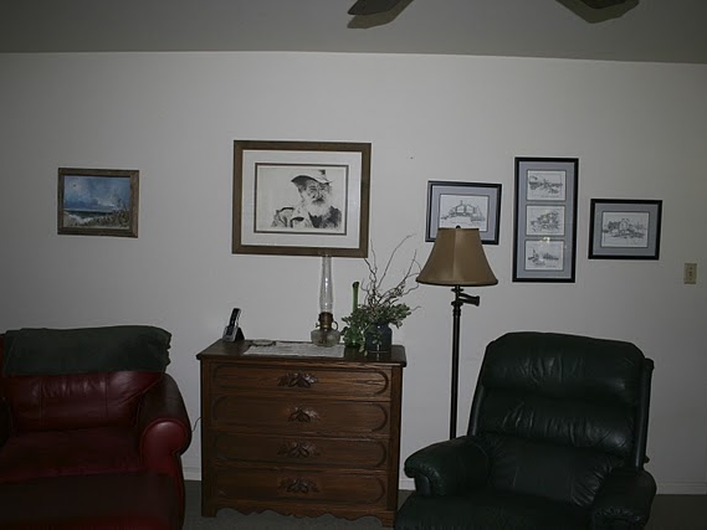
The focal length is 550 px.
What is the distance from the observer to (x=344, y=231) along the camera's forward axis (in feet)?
10.5

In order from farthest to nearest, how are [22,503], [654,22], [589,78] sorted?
[589,78]
[654,22]
[22,503]

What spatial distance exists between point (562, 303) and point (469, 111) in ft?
4.04

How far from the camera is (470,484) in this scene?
2304mm

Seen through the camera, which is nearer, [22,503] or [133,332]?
[22,503]

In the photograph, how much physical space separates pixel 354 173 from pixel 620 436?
1.88 m

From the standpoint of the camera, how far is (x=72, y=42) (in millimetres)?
3042

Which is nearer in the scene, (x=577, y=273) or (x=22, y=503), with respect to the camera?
(x=22, y=503)

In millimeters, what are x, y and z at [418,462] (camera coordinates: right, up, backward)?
(258, -790, -2211)

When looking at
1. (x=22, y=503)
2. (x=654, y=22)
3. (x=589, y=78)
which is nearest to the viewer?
(x=22, y=503)

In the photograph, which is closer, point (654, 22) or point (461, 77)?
point (654, 22)

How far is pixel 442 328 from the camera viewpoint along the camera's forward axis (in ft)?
10.6

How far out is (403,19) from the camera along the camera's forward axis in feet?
8.58

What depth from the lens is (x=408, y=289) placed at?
126 inches

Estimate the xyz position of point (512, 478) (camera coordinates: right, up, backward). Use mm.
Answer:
(691, -929, -2400)

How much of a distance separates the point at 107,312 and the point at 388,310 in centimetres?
168

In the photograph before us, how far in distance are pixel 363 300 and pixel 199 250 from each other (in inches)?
39.4

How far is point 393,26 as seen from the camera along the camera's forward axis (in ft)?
8.88

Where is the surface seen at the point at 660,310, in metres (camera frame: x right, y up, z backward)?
(1.78, -0.27, -3.20)

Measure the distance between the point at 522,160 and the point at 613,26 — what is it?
0.80 meters

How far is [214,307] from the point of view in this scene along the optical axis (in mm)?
3253

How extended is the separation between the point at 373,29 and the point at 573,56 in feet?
3.86

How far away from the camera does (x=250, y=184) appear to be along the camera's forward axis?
126 inches
